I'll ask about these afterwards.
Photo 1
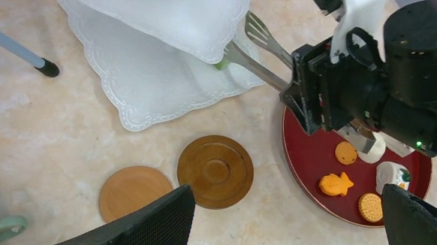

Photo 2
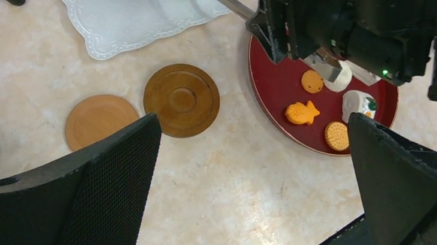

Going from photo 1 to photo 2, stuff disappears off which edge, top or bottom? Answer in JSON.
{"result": "top"}
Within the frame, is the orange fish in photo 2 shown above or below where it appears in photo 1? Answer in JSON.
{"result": "above"}
